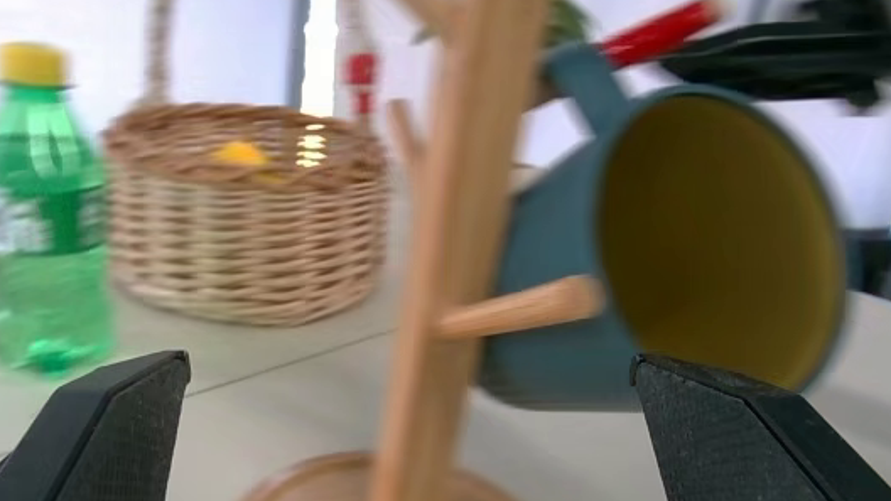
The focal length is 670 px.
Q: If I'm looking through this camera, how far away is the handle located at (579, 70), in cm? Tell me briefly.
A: The handle located at (579, 70) is at a depth of 16.9 cm.
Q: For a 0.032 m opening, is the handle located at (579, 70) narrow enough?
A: yes
